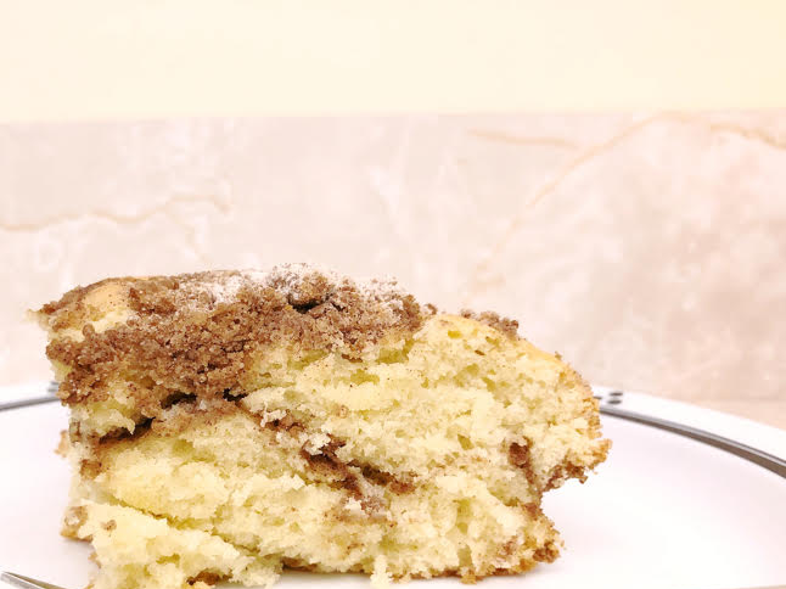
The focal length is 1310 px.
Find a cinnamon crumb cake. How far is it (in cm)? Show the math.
Location: (304, 431)
Endpoints: (71, 416), (606, 450)
Apparent span = √((606 - 71)² + (450 - 416)²) = 536 px
True span ≈ 9.3 cm
Depth = focal length × true span / apparent span = 1310 × 9.3 / 536 = 22.7 cm
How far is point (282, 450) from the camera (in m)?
0.23
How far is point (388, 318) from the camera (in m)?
0.23
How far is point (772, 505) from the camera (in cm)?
23.2
